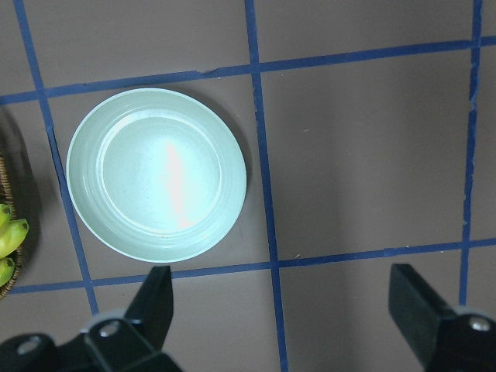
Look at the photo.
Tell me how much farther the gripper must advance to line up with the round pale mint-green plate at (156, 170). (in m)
0.260
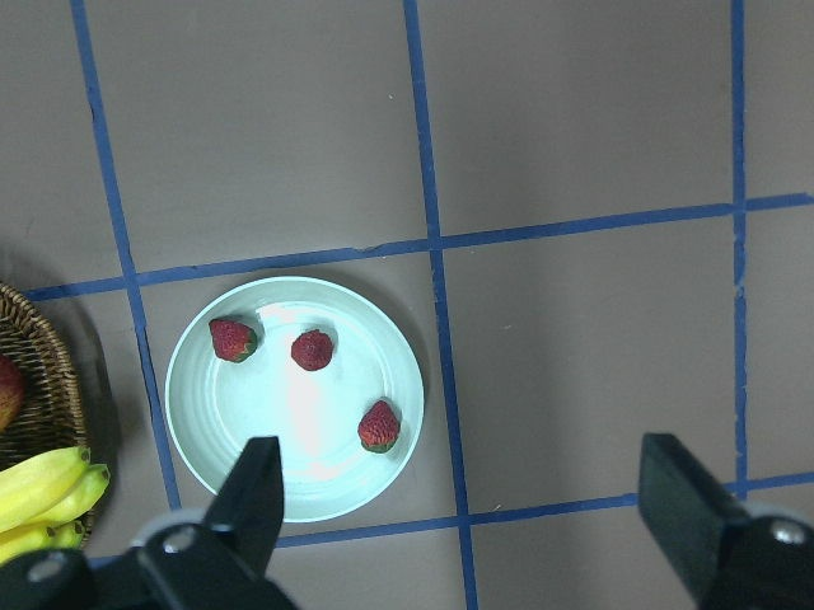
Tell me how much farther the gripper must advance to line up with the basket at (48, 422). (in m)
0.292
